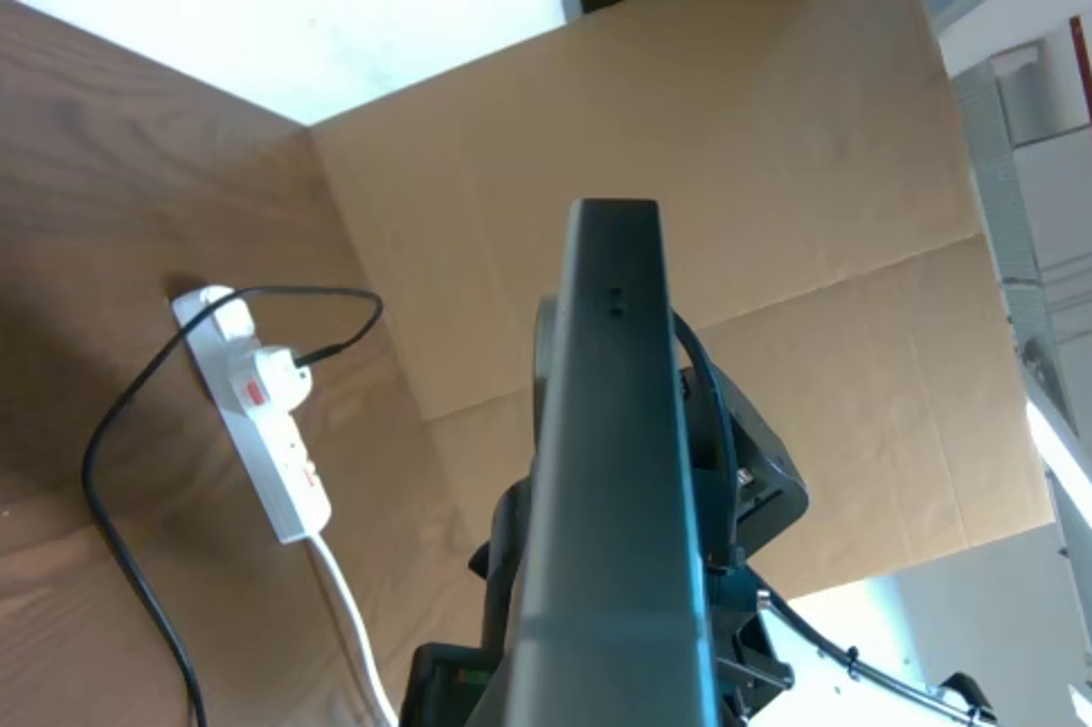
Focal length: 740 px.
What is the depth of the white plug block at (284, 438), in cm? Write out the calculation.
Actual span ≈ 18.8 cm
Edges: (223, 306), (325, 524)
Span in pixels = √((325 − 223)² + (524 − 306)²) = 241 px
Depth = focal length × actual span / span in pixels = 740 × 18.8 / 241 = 57.7 cm
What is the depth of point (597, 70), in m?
0.889
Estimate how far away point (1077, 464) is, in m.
2.746
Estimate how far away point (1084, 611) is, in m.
3.546
